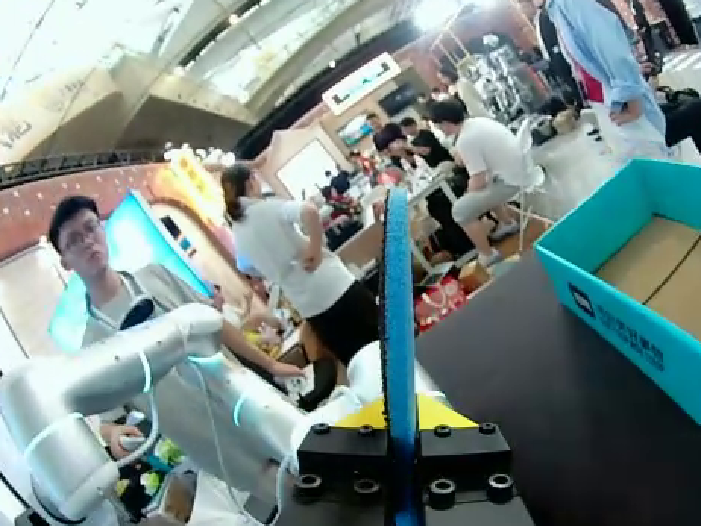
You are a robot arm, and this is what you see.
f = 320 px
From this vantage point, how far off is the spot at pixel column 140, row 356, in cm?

~40.9 centimetres.

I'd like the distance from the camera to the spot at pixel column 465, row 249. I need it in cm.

~246.9 centimetres.

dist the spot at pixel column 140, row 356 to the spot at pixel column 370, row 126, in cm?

~684.7 centimetres.

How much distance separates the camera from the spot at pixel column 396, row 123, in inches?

~148.5 inches.

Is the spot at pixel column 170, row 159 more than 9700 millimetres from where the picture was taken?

No.

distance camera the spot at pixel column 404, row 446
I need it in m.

~0.080 metres.

